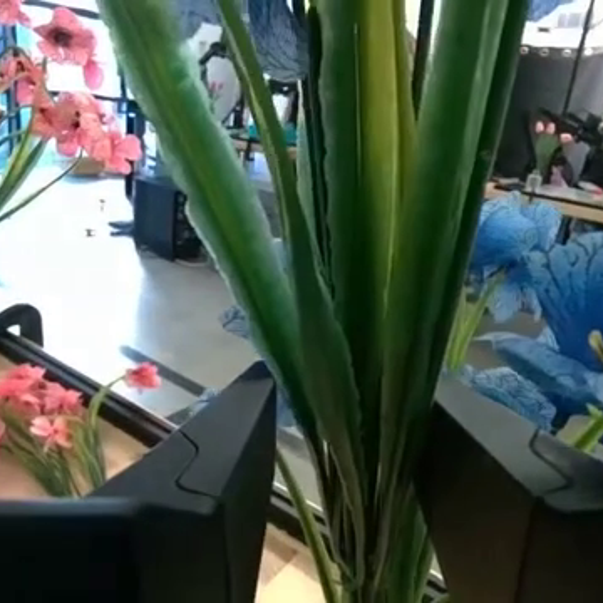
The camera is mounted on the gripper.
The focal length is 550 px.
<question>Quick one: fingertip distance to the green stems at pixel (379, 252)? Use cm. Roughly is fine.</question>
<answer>3 cm</answer>
